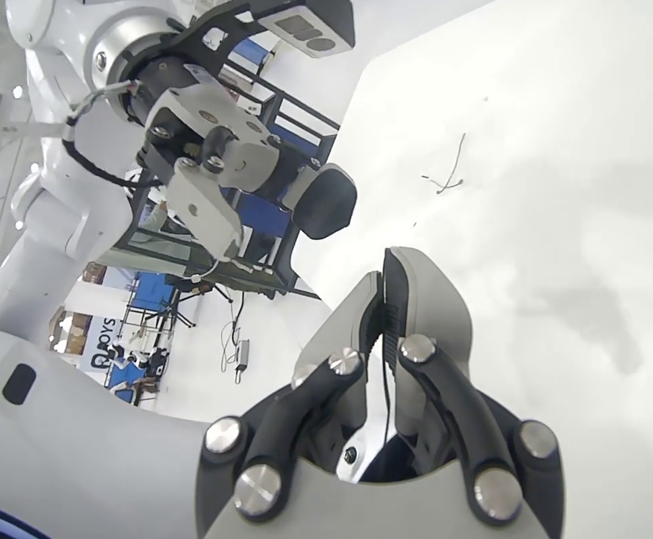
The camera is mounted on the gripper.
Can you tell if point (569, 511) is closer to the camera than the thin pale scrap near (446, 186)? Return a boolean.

True

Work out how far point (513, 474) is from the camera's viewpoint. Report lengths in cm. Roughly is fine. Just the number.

6

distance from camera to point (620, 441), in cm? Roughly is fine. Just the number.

21

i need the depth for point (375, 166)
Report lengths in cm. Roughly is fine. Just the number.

65

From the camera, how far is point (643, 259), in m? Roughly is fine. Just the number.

0.23

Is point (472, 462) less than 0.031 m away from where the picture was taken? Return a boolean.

False

